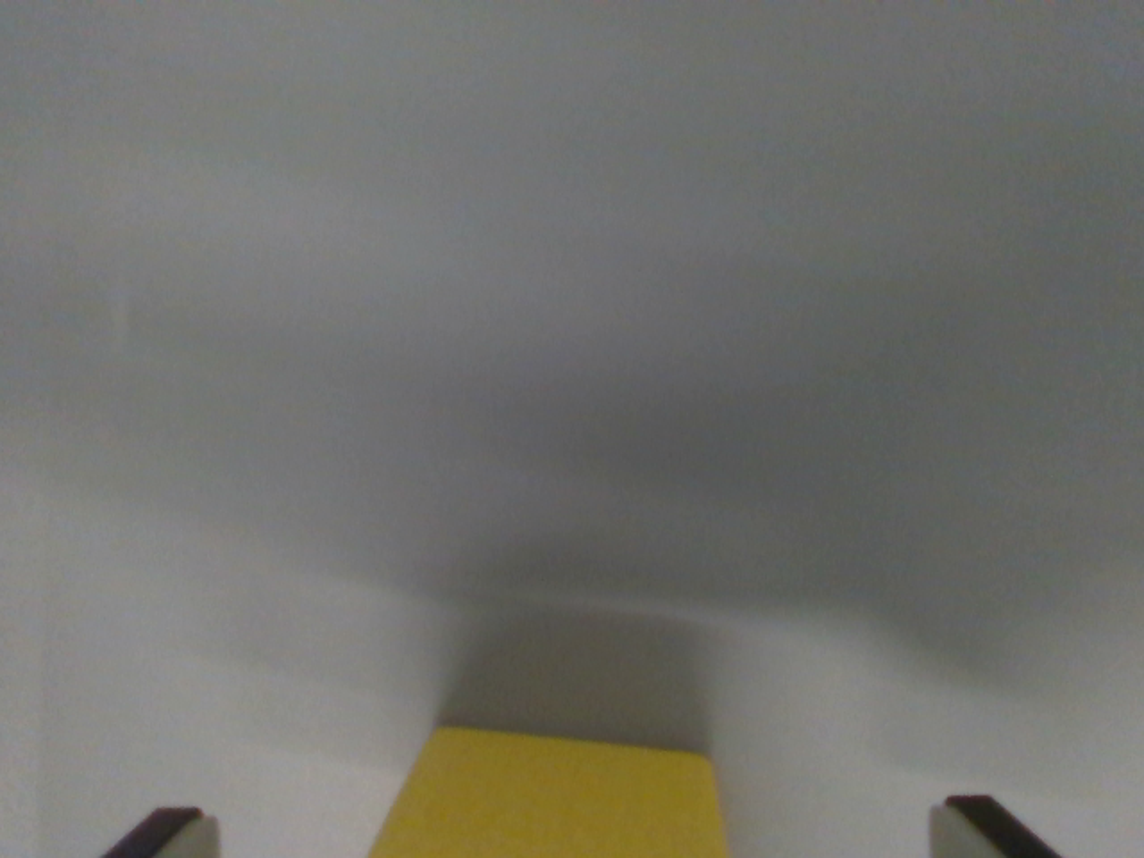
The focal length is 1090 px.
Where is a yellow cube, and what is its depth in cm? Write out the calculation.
Position in the image: (487, 794)
Endpoints: (401, 792), (715, 792)
Apparent span = 715 - 401 = 314 px
Physical span ~ 4.4 cm
Distance = focal length * physical span / apparent span = 1090 * 4.4 / 314 = 15.3 cm
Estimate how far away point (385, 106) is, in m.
0.160
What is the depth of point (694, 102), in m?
0.158
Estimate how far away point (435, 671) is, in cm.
16.9
